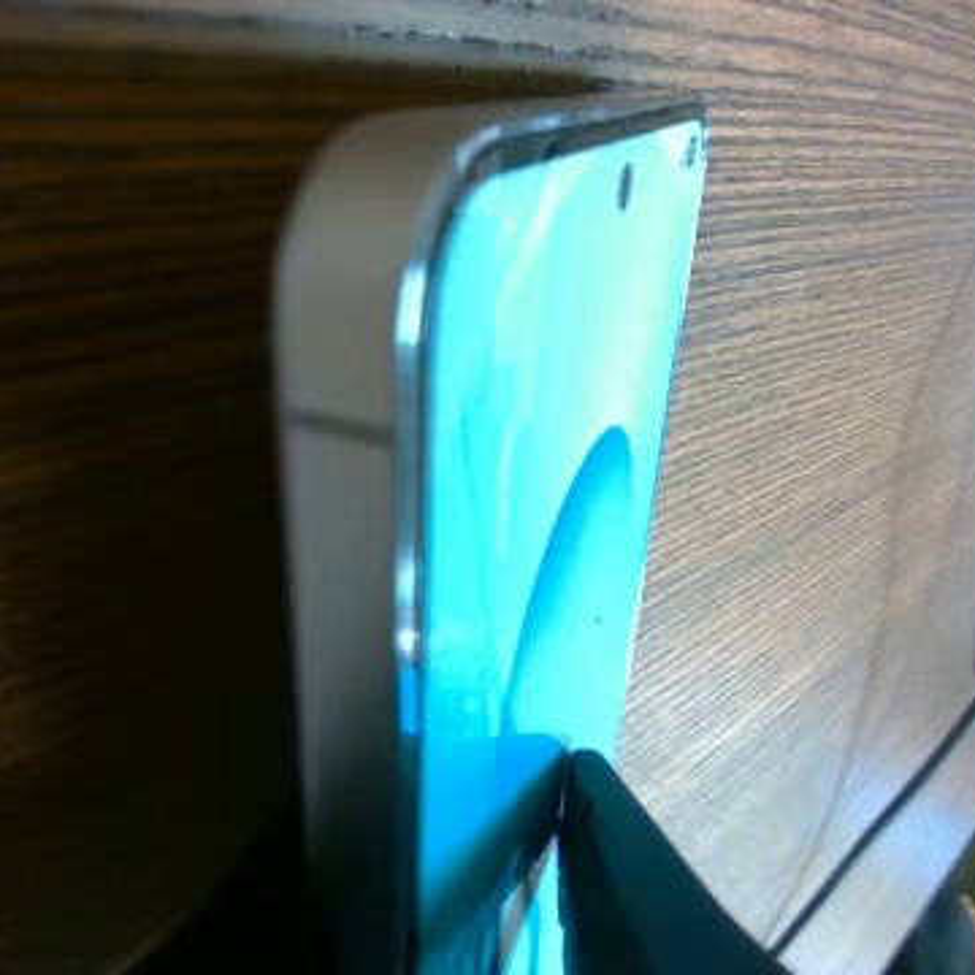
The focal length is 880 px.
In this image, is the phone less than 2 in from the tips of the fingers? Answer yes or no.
yes

